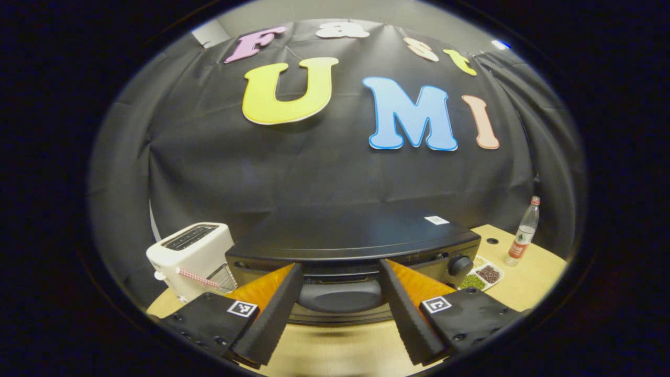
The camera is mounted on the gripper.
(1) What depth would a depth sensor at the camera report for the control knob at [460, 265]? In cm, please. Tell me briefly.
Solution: That's 15.8cm.
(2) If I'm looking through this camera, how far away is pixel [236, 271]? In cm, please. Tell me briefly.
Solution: I'd estimate 16.8cm.
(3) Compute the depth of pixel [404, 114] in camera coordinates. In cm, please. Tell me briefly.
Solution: Its depth is about 48.2cm.
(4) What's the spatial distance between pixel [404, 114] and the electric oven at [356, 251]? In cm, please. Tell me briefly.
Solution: Estimated: 53.0cm.
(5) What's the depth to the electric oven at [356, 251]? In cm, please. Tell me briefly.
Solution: Roughly 17.7cm from the viewpoint.
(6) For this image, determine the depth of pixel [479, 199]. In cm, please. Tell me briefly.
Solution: 52.0cm, roughly.
